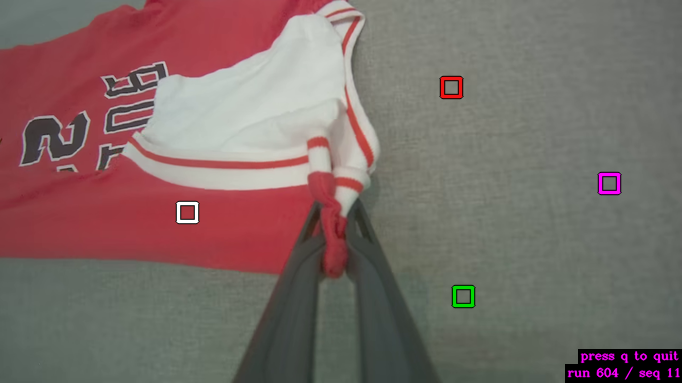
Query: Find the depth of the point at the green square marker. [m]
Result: About 0.122m.
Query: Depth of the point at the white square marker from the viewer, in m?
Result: About 0.154m.
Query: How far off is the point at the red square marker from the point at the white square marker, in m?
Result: About 0.171m.
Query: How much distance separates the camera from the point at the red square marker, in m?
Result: About 0.149m.
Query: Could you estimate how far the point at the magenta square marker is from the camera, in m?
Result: About 0.121m.
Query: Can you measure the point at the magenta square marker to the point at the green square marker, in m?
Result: About 0.091m.
